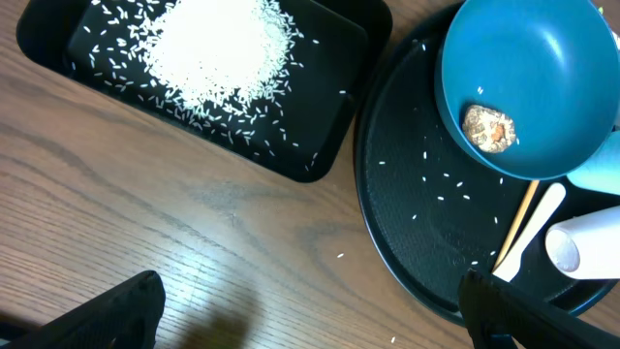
The gripper's remaining advance to be level with the white spoon at (556, 189) is 24 cm.
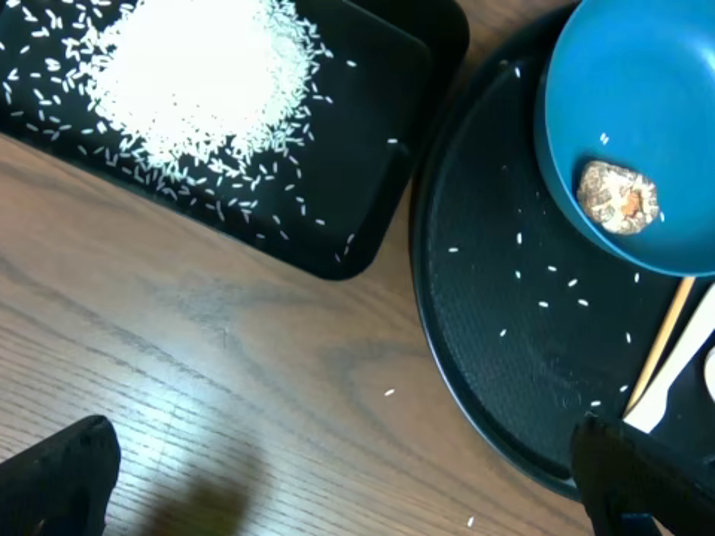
The gripper's remaining advance to be level with the round black tray at (539, 364) is 20 cm.
